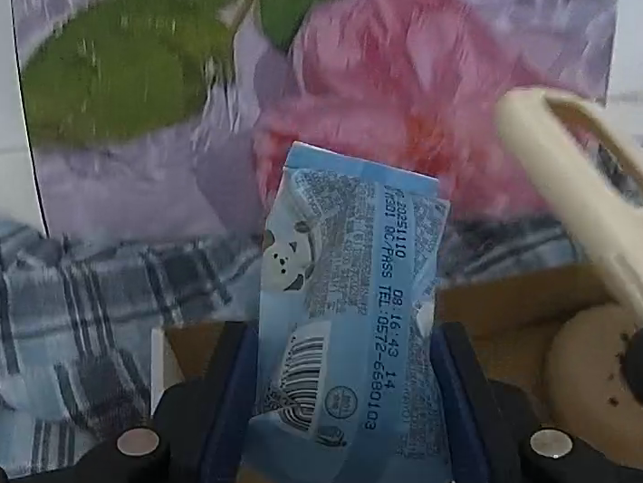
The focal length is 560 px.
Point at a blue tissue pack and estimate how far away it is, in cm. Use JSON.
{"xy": [346, 426], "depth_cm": 8.8}
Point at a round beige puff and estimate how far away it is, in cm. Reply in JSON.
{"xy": [588, 393], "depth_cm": 19.7}
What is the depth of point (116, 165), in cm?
24.3
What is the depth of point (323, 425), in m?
0.088
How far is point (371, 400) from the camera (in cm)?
9.0
